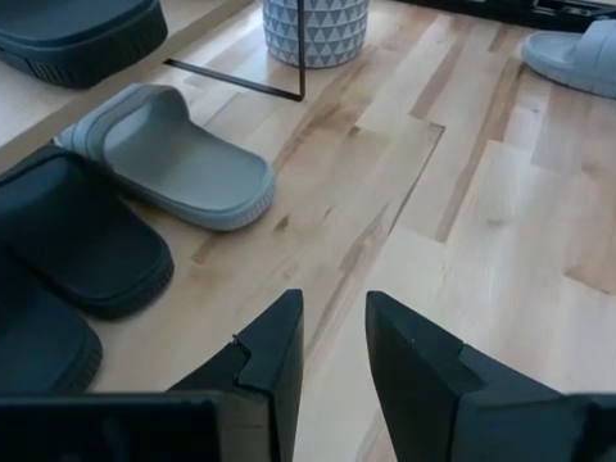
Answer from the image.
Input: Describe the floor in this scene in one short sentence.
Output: It is a light wood floor with darker streaks in the grain.
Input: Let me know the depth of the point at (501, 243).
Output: 13.7 inches
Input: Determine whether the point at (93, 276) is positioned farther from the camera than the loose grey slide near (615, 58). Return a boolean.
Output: false
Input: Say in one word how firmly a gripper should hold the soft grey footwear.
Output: Gently
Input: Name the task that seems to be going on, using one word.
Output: Tidying
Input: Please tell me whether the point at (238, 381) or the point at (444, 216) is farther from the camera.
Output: the point at (444, 216)
